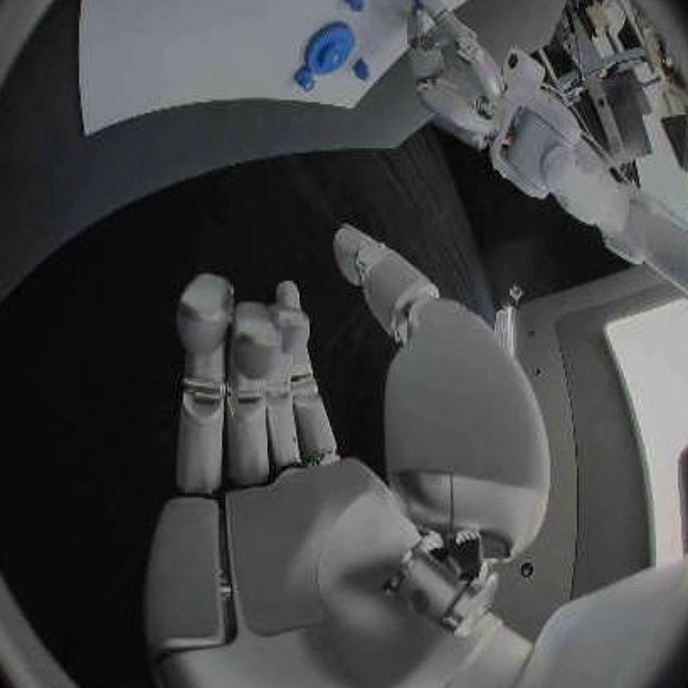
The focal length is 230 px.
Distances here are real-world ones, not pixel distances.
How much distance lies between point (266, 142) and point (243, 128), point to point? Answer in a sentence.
Taking depth into account, point (266, 142) and point (243, 128) are 7.3 centimetres apart.
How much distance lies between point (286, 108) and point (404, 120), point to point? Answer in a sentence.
Taking depth into account, point (286, 108) and point (404, 120) are 45.5 centimetres apart.
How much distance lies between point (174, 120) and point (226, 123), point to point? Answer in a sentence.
Taking depth into account, point (174, 120) and point (226, 123) are 7.4 centimetres apart.
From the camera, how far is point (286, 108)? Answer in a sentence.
From the viewpoint of this photo, point (286, 108) is 24.3 centimetres away.
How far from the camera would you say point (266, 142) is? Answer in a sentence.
Point (266, 142) lies at roughly 29.2 centimetres from the camera.
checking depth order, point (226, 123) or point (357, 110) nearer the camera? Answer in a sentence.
Checking point (226, 123) against point (357, 110), the one with less depth is point (226, 123).
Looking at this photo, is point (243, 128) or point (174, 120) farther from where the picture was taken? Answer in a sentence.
Given point (243, 128) and point (174, 120), the farther one from the lens is point (243, 128).
